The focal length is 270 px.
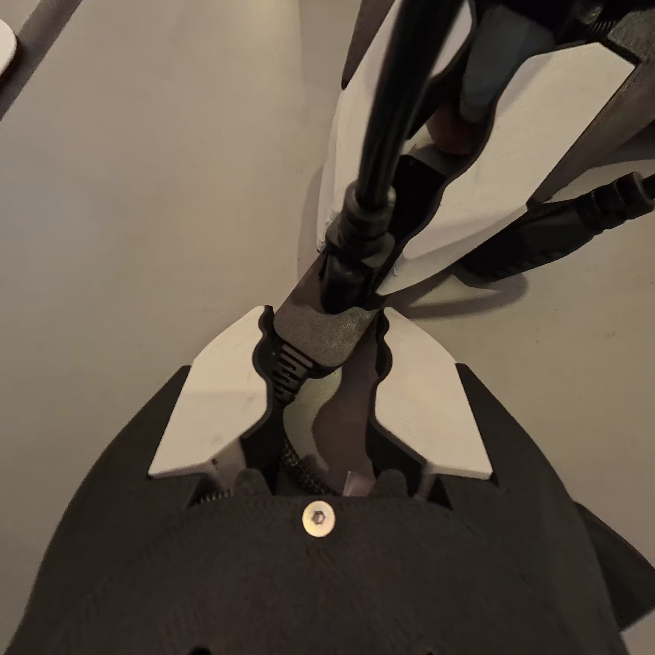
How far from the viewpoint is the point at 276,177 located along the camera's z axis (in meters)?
0.165

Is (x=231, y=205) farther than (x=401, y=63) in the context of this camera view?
Yes

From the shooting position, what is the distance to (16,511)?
0.394 ft

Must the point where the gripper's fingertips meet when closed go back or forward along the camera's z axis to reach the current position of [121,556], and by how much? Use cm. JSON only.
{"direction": "back", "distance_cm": 9.6}

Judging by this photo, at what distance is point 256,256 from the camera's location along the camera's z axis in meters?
0.154

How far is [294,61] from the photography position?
18.6 cm

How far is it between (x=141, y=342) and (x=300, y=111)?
170mm

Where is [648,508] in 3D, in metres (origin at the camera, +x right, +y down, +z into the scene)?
(0.159, 0.090, 0.136)

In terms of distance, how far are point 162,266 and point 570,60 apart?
0.179 metres

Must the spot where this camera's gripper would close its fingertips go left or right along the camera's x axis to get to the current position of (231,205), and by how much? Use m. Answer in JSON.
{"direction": "left", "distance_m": 0.056}

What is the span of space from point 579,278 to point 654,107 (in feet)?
0.359

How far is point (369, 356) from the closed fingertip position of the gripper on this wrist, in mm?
33

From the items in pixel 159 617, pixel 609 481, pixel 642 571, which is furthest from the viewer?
pixel 609 481

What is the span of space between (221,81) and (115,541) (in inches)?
9.38

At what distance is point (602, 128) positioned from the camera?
0.080 meters

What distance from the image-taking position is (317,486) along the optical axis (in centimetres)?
12.9

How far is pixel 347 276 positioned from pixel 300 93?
161 mm

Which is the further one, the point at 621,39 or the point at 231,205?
the point at 231,205

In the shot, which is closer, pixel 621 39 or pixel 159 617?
pixel 159 617

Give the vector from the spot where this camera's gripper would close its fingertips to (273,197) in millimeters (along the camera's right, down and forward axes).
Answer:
(-31, -68, 18)

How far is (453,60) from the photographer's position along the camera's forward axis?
8.5cm

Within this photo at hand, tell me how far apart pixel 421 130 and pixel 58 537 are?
0.787ft

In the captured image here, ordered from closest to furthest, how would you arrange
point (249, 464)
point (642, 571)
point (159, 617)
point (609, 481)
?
point (159, 617) → point (249, 464) → point (642, 571) → point (609, 481)

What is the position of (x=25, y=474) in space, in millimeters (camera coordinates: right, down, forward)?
(-136, 66, 123)

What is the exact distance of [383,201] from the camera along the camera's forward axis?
0.242 ft

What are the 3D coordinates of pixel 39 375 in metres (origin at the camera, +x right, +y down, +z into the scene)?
(-0.139, 0.023, 0.133)

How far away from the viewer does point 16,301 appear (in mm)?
140
